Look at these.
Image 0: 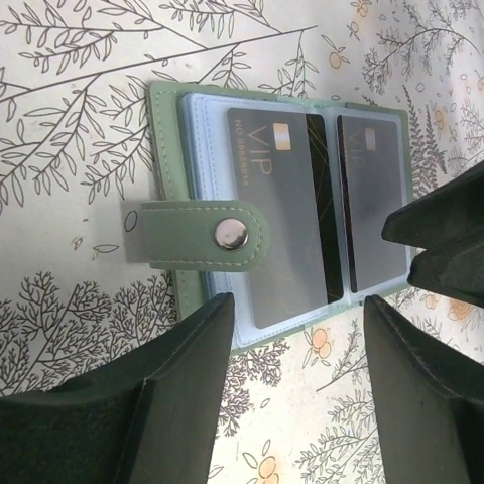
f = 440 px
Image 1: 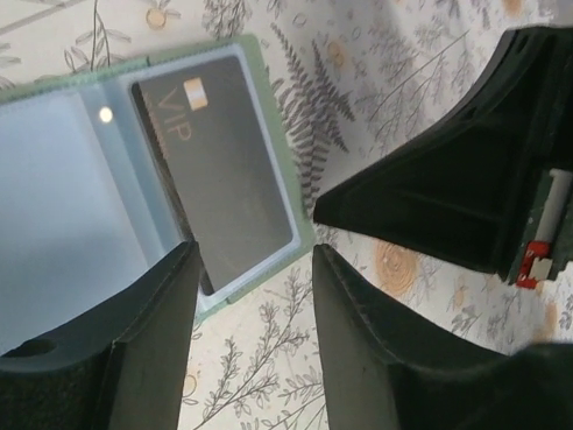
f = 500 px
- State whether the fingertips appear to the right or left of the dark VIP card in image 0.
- left
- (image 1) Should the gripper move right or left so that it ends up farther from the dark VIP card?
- right
